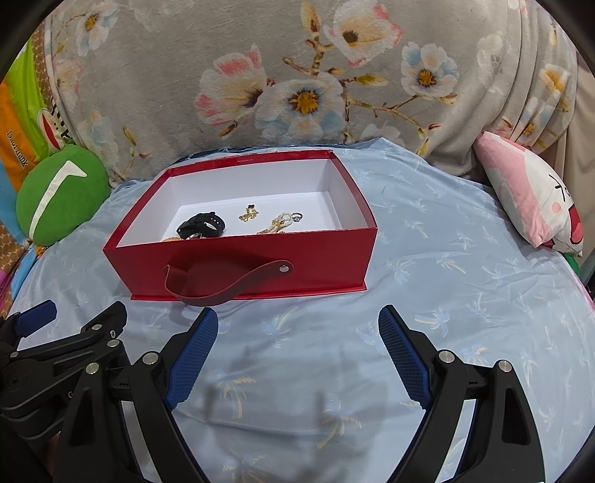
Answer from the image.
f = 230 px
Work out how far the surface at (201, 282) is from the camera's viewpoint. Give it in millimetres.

approximately 250 millimetres

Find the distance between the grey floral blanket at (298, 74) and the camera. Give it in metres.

approximately 0.400 metres

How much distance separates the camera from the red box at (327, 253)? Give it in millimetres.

approximately 236 millimetres

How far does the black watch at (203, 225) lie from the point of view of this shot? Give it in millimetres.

approximately 344 millimetres

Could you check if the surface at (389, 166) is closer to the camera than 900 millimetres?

yes

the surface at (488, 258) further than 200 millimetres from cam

yes

